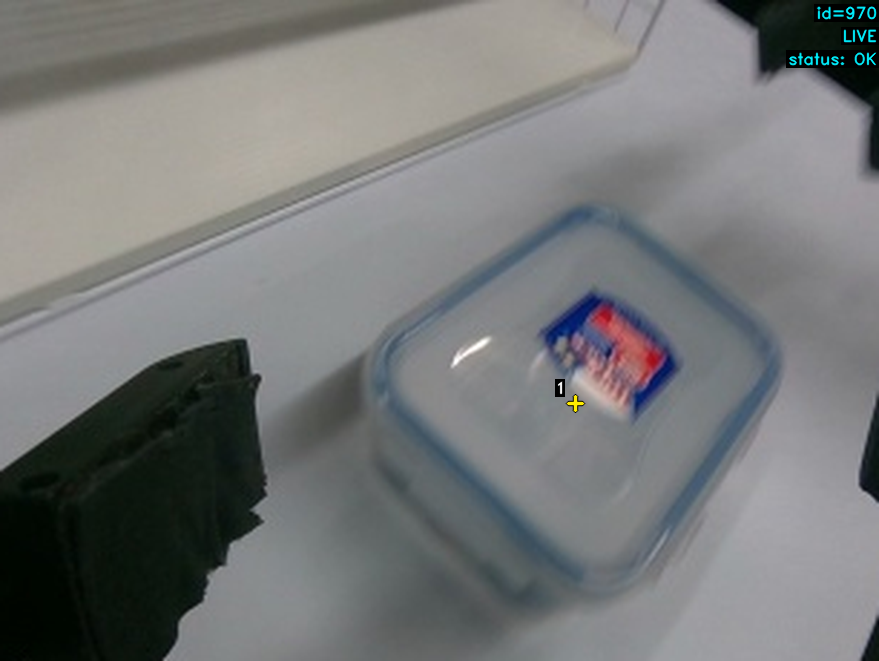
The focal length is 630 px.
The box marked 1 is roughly 9 centimetres across.
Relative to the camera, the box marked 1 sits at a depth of 17 centimetres.
